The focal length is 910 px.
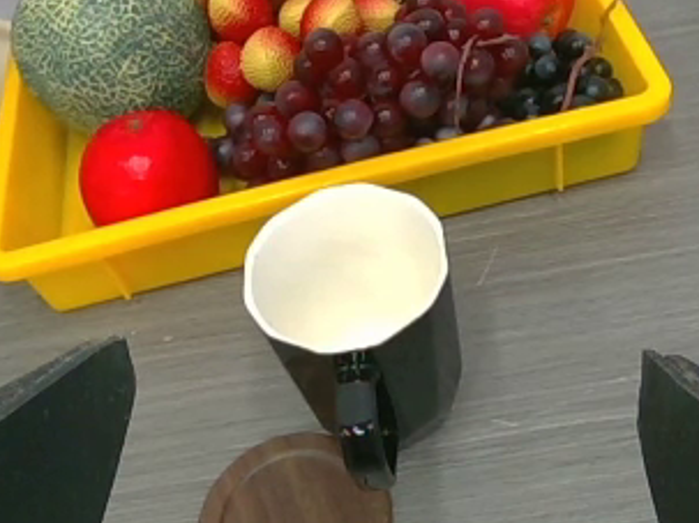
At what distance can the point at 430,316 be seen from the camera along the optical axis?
34.3 centimetres

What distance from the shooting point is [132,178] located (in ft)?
1.60

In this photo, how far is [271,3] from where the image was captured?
0.55 m

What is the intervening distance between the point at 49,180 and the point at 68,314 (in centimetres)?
9.0

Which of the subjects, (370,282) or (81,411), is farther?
(370,282)

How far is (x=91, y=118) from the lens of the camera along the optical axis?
535 millimetres

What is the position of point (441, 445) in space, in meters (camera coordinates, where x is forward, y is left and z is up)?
(0.425, -0.044, -0.087)

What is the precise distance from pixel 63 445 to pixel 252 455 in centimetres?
31.9

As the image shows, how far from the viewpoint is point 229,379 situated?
47.3cm

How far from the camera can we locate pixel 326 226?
0.38 meters

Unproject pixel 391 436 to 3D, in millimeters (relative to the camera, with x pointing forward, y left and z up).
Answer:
(343, -16, -67)

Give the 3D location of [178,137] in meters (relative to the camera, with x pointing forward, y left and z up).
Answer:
(0.500, 0.093, 0.068)

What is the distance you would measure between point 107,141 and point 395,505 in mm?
252

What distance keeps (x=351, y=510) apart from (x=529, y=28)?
30.2 cm

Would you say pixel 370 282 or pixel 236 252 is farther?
pixel 236 252

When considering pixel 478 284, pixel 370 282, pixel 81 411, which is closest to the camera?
pixel 81 411

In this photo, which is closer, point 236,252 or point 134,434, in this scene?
point 134,434

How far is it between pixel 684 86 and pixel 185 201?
0.31 m

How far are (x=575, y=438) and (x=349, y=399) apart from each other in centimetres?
13.6

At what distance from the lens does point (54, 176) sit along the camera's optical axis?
567mm

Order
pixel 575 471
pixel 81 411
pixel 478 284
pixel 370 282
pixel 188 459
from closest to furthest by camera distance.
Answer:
1. pixel 81 411
2. pixel 370 282
3. pixel 575 471
4. pixel 188 459
5. pixel 478 284

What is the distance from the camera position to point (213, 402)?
466 mm

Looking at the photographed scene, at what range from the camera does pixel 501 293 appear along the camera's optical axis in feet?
1.55
